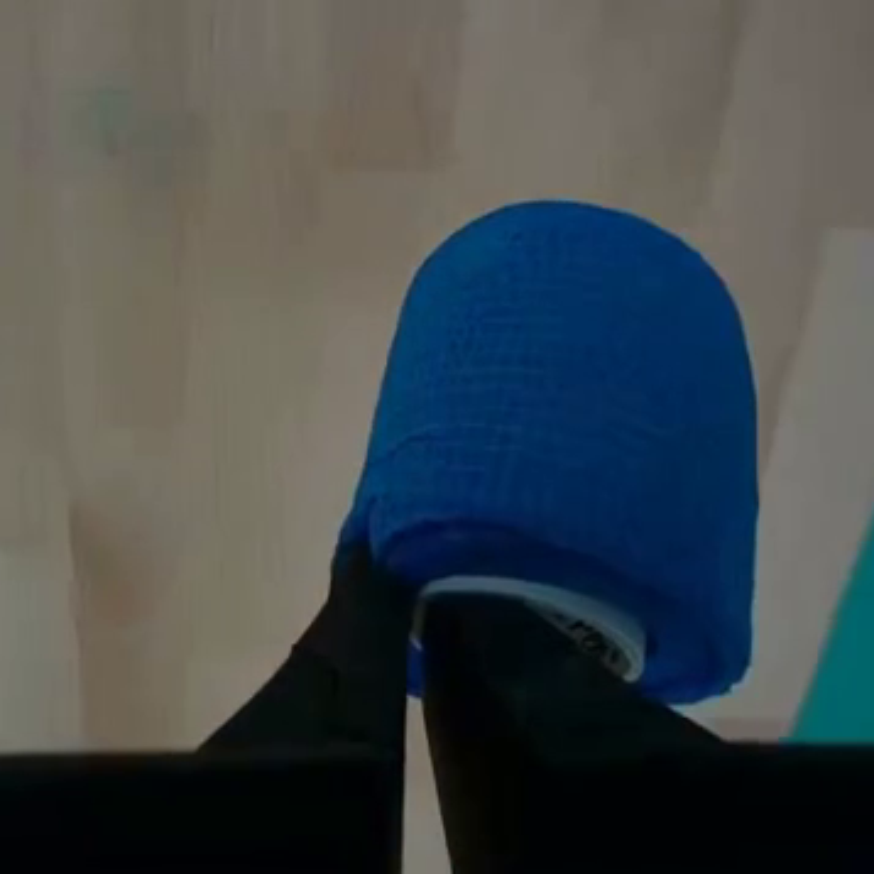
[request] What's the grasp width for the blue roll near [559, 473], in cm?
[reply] 4.9 centimeters
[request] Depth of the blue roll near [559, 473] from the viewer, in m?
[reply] 0.088 meters
